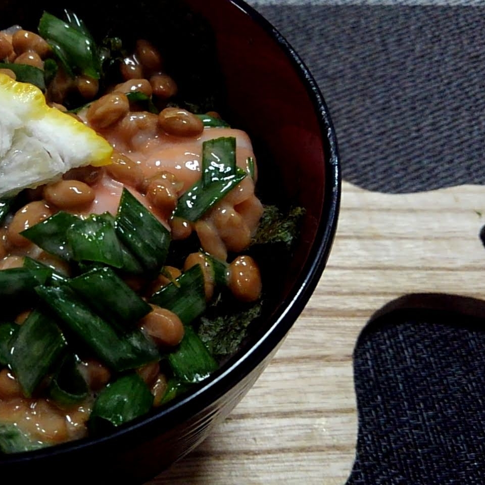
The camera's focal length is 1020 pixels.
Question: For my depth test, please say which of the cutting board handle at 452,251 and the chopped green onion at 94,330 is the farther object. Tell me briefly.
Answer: I'd go with the cutting board handle.

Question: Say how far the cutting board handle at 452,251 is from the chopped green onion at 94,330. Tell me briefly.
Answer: About 12.6 cm apart.

